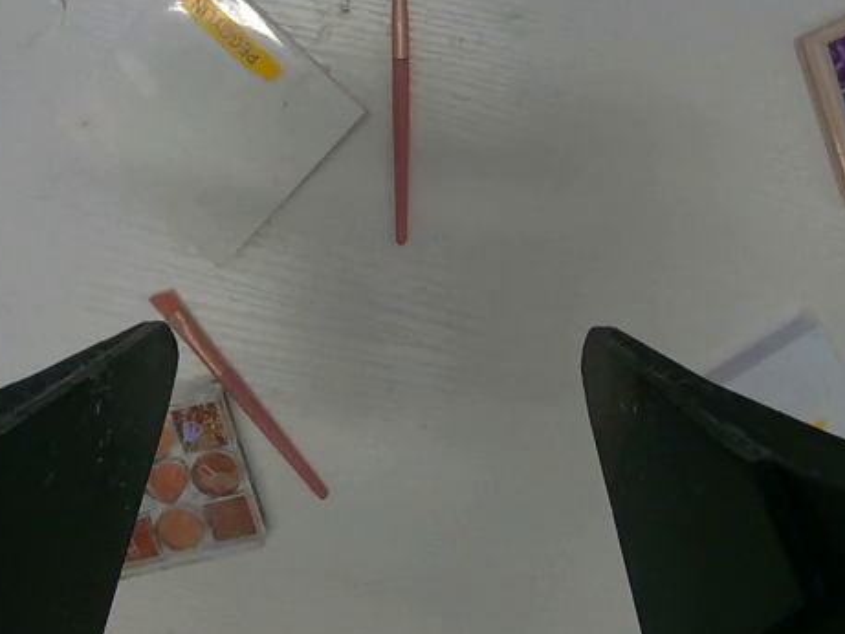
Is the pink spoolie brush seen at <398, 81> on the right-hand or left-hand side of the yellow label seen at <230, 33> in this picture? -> right
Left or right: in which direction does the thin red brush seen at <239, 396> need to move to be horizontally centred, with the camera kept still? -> right
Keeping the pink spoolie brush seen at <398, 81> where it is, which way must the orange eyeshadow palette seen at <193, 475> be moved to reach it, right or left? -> right
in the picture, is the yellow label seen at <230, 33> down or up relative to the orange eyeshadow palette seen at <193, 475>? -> up
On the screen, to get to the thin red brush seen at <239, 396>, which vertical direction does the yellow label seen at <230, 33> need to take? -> down
